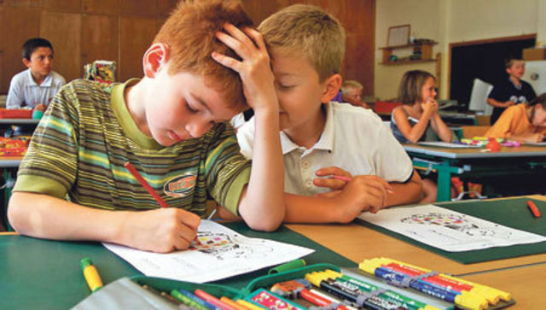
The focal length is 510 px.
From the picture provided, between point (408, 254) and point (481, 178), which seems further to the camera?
point (481, 178)

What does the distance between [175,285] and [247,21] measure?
2.07ft

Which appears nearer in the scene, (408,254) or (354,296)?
(354,296)

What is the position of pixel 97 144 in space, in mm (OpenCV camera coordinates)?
(-359, -21, 1047)

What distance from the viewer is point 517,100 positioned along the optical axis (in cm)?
611

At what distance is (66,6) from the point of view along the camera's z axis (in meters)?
6.55

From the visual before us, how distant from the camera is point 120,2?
6.80m

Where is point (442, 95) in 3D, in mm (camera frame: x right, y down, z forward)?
(2543, -897, 7680)

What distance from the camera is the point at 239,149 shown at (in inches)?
47.2

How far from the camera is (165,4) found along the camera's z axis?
7008mm

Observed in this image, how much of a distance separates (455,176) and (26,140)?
2.41 m

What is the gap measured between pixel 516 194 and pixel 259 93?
118 inches

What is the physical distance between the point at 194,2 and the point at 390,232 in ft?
1.97

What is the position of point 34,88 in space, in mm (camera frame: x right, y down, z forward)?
(-2433, -679, 5219)

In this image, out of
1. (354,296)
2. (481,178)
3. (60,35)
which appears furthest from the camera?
(60,35)

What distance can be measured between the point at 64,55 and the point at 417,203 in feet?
20.1

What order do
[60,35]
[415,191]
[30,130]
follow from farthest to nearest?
[60,35], [30,130], [415,191]

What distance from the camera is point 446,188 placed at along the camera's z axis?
9.98 ft

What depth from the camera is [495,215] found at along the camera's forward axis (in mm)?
1204

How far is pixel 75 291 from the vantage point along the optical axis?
651 millimetres

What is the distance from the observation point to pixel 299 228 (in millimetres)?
1068

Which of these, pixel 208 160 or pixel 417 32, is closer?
pixel 208 160

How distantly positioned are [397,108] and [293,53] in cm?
300
